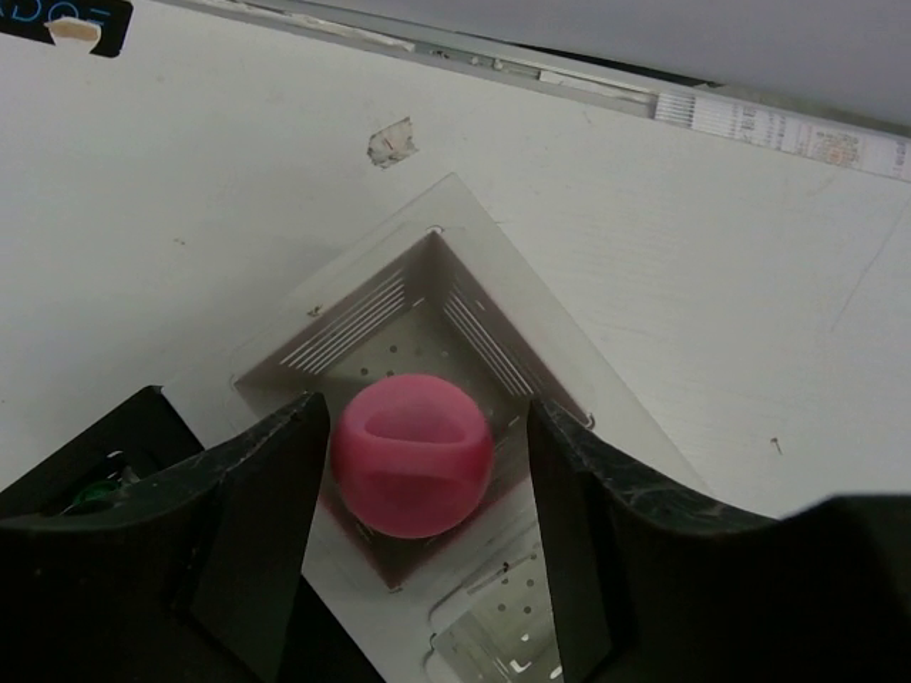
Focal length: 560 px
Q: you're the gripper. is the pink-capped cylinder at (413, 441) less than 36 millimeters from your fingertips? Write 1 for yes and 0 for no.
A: 1
